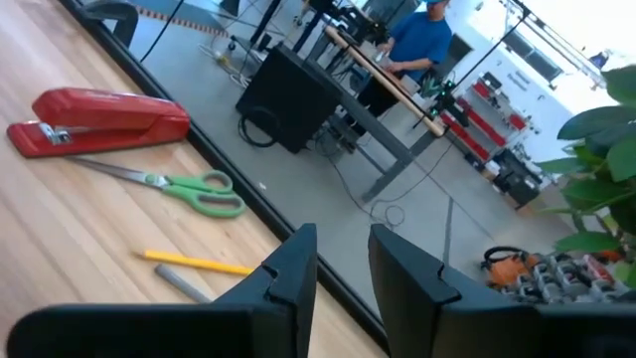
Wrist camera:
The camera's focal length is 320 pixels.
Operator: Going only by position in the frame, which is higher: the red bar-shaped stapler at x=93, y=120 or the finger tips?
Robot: the red bar-shaped stapler at x=93, y=120
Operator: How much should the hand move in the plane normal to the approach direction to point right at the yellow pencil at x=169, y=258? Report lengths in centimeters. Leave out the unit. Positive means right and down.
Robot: [-15.3, 12.4]
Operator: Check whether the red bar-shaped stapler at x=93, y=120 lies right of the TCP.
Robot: nope
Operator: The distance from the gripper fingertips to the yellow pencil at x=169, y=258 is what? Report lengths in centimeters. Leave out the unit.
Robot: 26.1
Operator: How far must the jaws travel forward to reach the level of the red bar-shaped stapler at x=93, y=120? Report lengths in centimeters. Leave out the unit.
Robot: 22.5
